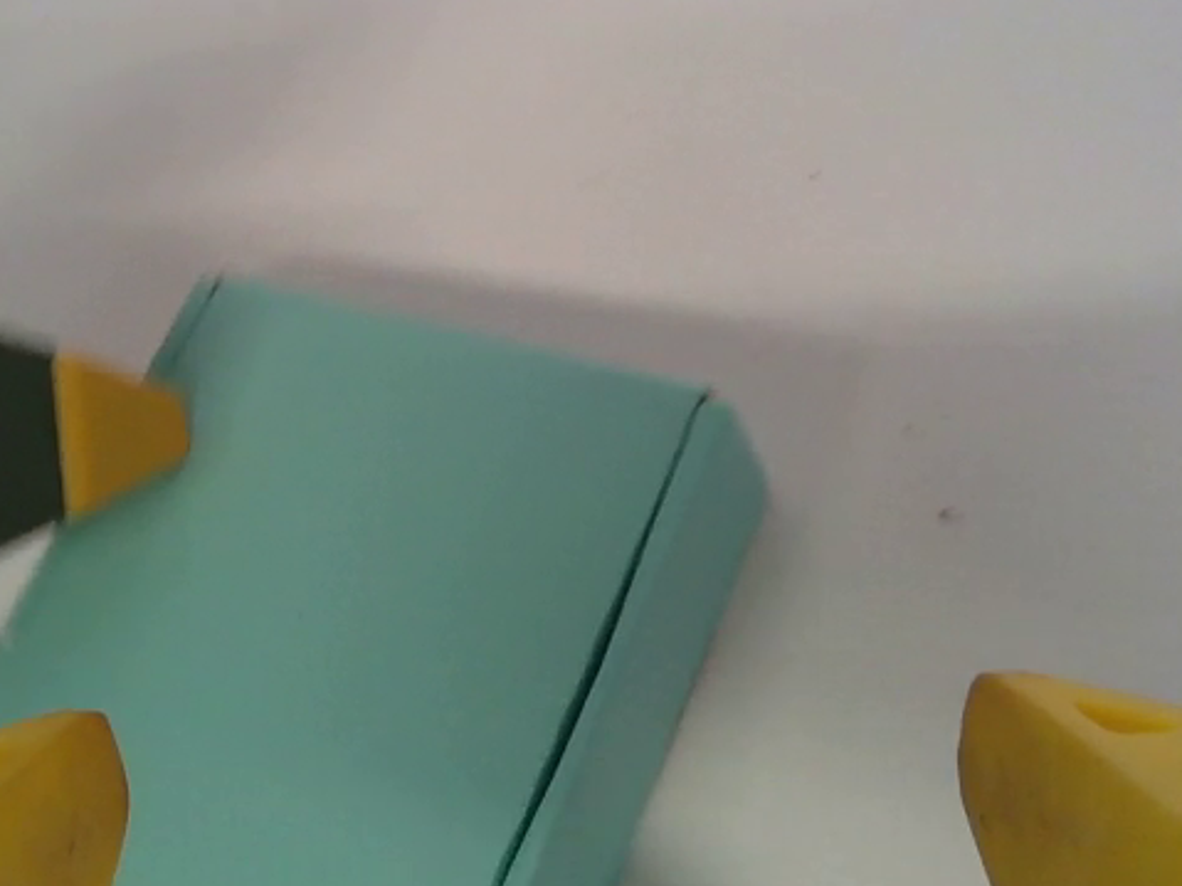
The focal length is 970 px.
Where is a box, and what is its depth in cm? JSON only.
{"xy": [388, 645], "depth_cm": 17.6}
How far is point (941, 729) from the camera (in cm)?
17.7
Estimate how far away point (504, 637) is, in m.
0.171
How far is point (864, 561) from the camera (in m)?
0.196
